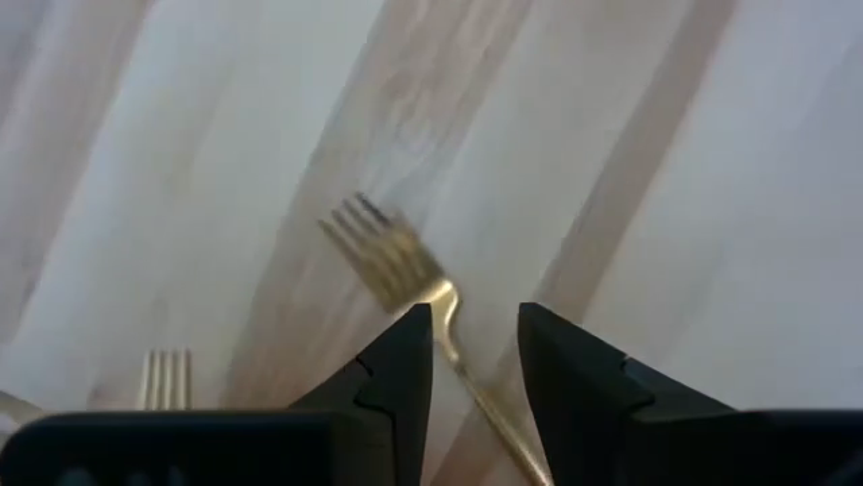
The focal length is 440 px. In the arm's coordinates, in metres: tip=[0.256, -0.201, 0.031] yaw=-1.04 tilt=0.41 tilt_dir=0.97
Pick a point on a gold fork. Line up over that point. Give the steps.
Gold fork: pixel (403, 282)
Where the gripper would land: (486, 307)
Offset right in the picture ≈ -0.029 m
Offset up in the picture ≈ 0.009 m
Picture right, in the arm's axes = (cos(yaw), sin(yaw)) = (cos(-1.04), sin(-1.04)) = (0.506, -0.862)
Picture up, in the arm's axes = (-sin(yaw), cos(yaw)) = (0.862, 0.506)
Move = offset right × picture right + offset up × picture up = -0.029 × (0.506, -0.862) + 0.009 × (0.862, 0.506) = (-0.007, 0.030) m
Goal = tip + move = (0.256, -0.201) + (-0.007, 0.030) = (0.249, -0.171) m
Distance to move = √((-0.007)² + 0.030²) = 0.031 m
Already lined up (within 0.02 m)? 0.031 ≥ 0.02, so no
